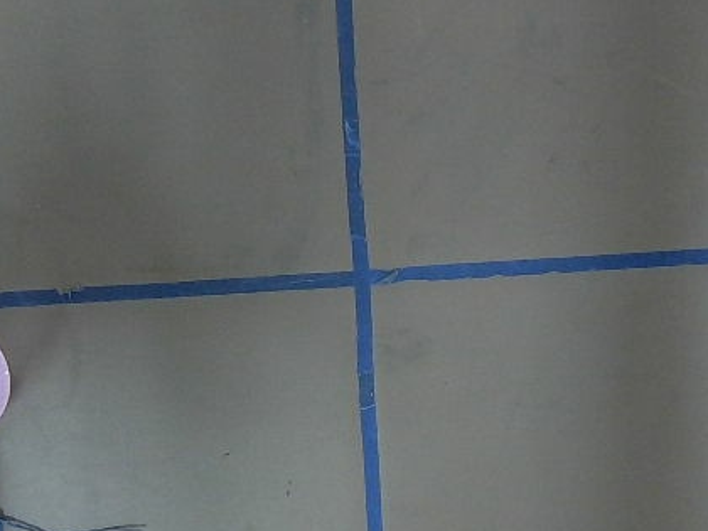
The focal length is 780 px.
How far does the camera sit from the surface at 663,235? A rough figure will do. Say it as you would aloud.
fifty centimetres
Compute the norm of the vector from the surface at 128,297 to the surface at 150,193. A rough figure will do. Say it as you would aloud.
seven centimetres
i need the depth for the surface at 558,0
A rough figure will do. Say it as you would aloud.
forty-nine centimetres
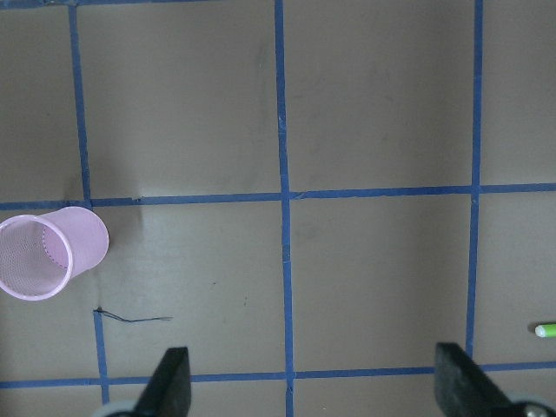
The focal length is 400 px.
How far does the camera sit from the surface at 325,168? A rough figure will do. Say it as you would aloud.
fifty centimetres
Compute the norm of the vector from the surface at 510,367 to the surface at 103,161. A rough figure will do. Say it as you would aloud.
fifty-nine centimetres
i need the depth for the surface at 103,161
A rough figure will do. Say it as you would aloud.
fifty centimetres
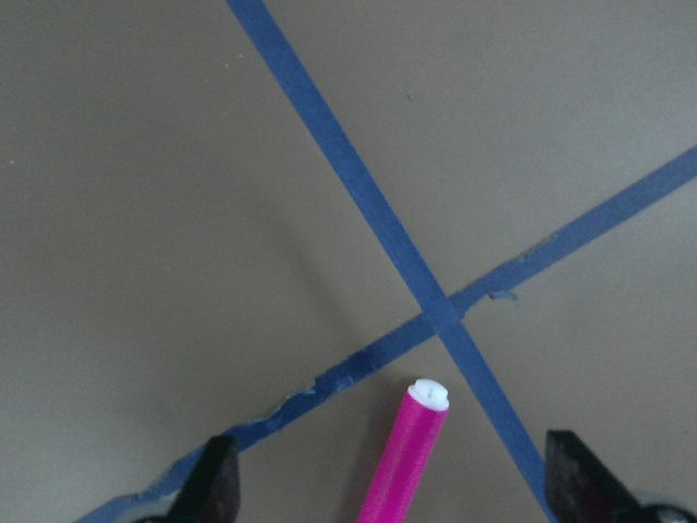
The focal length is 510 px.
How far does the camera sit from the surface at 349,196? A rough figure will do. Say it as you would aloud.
seventeen centimetres
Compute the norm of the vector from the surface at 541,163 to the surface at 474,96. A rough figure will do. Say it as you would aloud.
three centimetres
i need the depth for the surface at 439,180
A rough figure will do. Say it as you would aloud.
eighteen centimetres
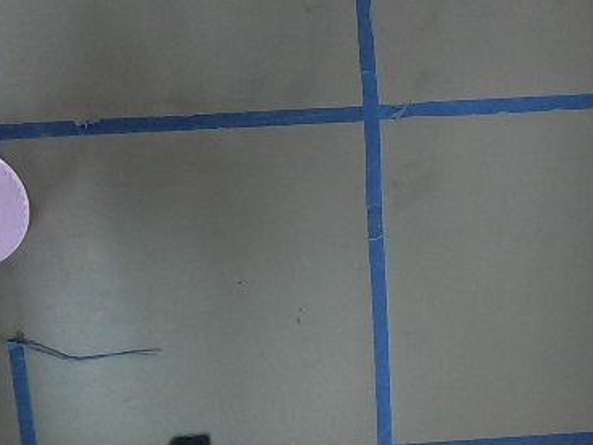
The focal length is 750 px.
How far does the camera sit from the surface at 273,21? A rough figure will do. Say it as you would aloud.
forty-seven centimetres
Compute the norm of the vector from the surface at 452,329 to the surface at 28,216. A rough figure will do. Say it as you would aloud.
twenty-nine centimetres
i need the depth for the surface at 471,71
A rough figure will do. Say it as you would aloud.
forty-seven centimetres
